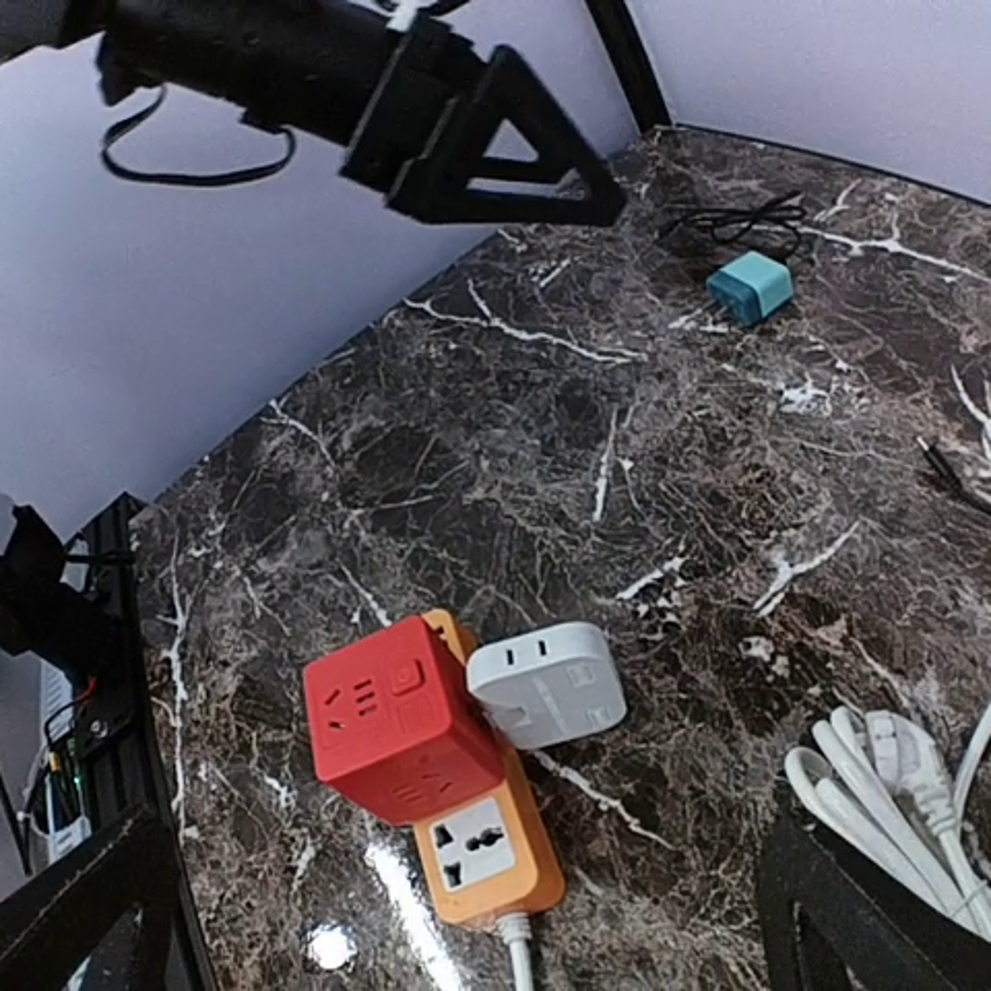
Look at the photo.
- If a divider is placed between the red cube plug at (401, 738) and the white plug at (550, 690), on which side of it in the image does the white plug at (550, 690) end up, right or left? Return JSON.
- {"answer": "right"}
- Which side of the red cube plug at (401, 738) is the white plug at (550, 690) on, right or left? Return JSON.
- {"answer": "right"}
